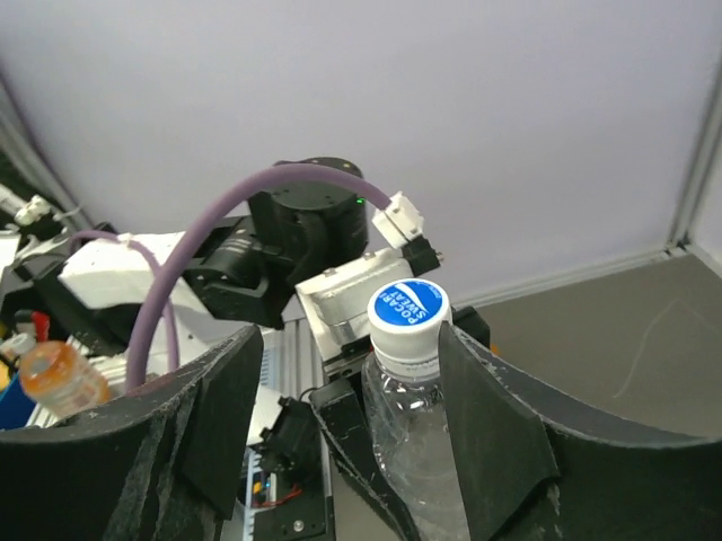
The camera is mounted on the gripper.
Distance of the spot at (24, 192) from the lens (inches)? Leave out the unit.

25

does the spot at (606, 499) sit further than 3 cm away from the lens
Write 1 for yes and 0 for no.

1

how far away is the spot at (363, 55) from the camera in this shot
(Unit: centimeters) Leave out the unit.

59

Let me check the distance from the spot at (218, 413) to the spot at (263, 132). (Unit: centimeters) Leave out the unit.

60

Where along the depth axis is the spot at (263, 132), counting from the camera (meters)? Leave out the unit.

0.64

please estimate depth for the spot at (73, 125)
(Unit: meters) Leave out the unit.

0.60

